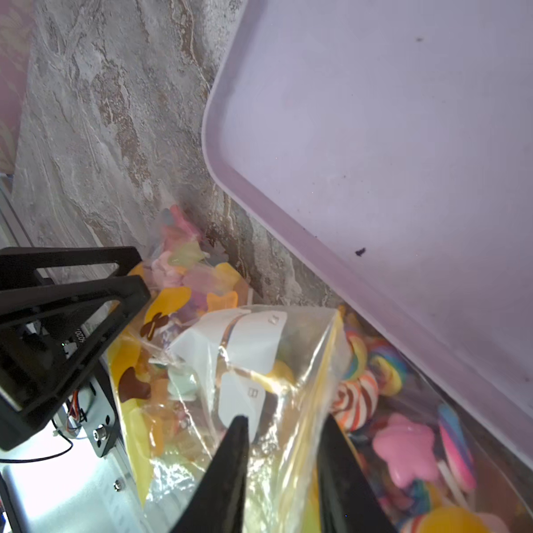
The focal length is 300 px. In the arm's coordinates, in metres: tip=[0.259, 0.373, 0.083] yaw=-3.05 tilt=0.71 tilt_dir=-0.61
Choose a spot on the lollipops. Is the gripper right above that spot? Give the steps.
Lollipops: pixel (357, 396)
Where the gripper would land: (282, 430)
Offset right in the picture ≈ 0.010 m
Offset up in the picture ≈ -0.005 m, ignoring height (the point only appears above the landing spot because of the viewpoint)
Picture right, in the arm's axes = (cos(yaw), sin(yaw)) = (cos(-3.05), sin(-3.05)) = (-0.996, -0.091)
Picture up, in the arm's axes = (-sin(yaw), cos(yaw)) = (0.091, -0.996)
Move = offset right · picture right + offset up · picture up = 0.010 · (-0.996, -0.091) + (-0.005) · (0.091, -0.996) = (-0.010, 0.004) m
New position = tip + move = (0.259, 0.373) + (-0.010, 0.004) = (0.249, 0.377) m
Distance to move = √((-0.010)² + 0.004²) = 0.011 m
Lined up (within 0.02 m)? 0.011 < 0.02, so yes
